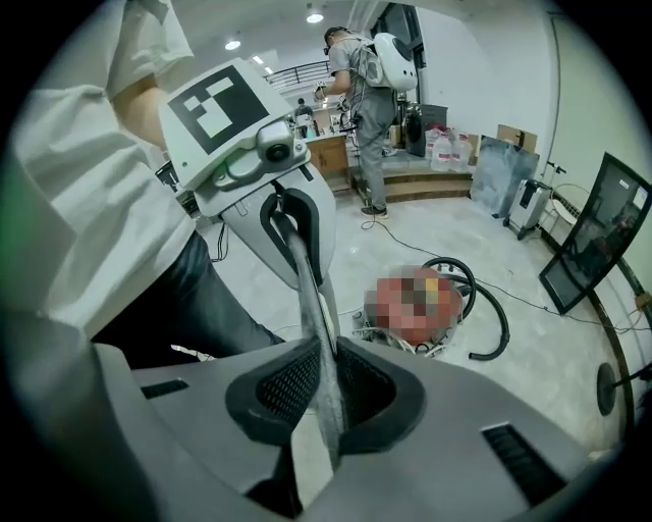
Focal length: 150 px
Q: distance camera the point at (356, 250)
Measure in feet. Digits only.
A: 4.1
Q: distance camera the point at (318, 138)
Measure in feet. Digits only.
A: 4.5
Q: distance camera the point at (254, 268)
Measure in feet. Digits only.
A: 4.3
Q: distance camera the point at (246, 302)
Measure in feet. Digits only.
A: 3.5
